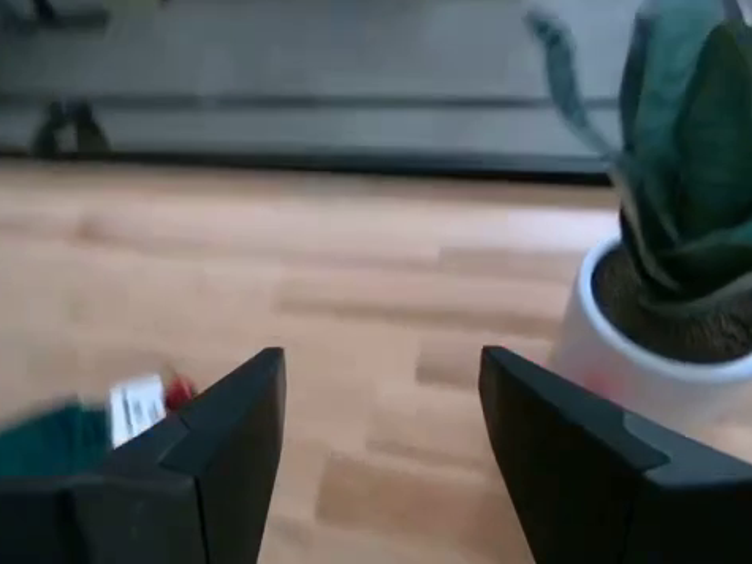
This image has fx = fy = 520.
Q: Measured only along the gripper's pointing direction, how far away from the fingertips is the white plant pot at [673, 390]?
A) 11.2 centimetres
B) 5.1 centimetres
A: A
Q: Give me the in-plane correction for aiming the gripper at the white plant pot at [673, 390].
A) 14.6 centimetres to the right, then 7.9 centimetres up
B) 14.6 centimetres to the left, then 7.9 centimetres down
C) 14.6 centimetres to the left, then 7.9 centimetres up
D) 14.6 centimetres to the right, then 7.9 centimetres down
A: D
